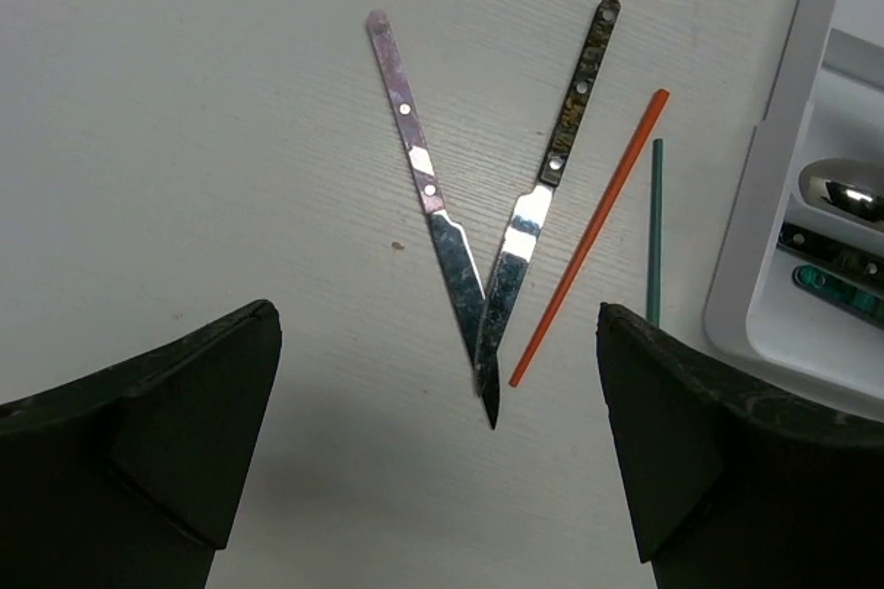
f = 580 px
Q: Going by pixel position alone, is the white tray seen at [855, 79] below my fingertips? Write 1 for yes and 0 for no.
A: 0
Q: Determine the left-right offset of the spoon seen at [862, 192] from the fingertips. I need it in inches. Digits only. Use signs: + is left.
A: -9.4
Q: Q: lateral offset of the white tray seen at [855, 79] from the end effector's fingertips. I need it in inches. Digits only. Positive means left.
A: -9.6
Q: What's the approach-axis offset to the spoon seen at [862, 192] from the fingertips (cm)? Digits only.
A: 15.3
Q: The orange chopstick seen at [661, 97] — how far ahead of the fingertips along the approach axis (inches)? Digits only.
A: 7.7
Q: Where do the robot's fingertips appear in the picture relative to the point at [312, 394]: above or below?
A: above
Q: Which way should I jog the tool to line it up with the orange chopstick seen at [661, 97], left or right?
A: right
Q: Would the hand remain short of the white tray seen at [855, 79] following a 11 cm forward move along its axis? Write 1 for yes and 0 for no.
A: 1
